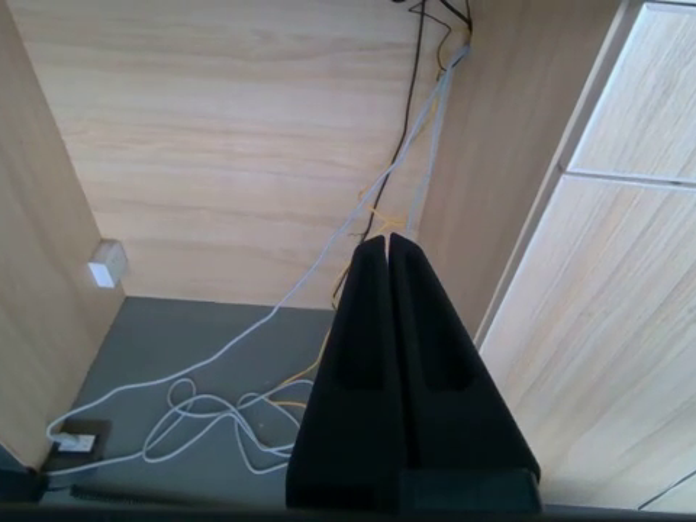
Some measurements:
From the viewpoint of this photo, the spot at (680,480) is 0.818m away.
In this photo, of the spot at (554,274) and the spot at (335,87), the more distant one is the spot at (335,87).
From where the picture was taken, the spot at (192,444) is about 1.038m away.
